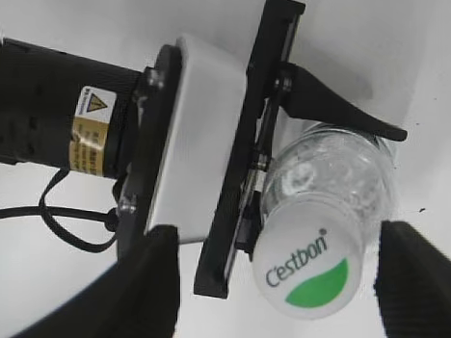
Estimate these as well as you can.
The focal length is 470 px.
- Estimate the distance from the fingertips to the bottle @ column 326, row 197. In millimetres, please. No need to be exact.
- 27 mm
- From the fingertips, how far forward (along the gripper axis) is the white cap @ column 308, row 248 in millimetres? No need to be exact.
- 7 mm
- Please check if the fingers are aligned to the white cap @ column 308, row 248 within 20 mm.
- yes
